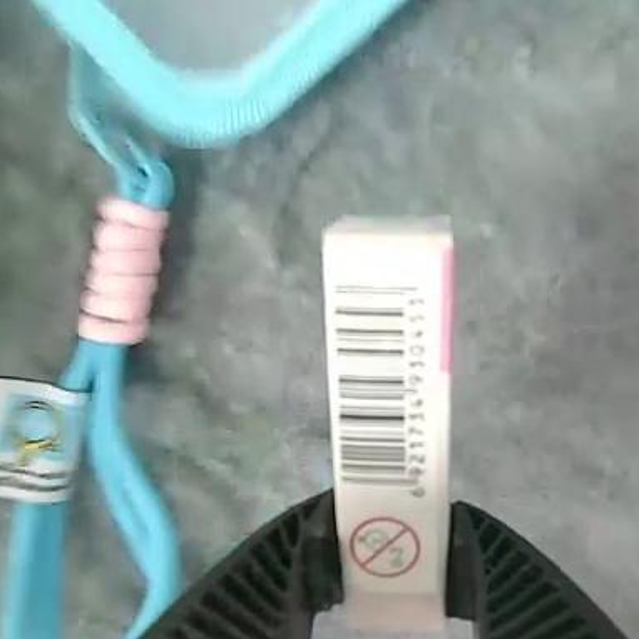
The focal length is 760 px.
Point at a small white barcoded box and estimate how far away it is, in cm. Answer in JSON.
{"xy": [385, 335], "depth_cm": 10.8}
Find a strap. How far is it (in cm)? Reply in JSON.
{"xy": [39, 577], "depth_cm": 19.5}
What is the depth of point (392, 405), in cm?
11.3
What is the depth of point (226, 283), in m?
0.19
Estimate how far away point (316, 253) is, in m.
0.19
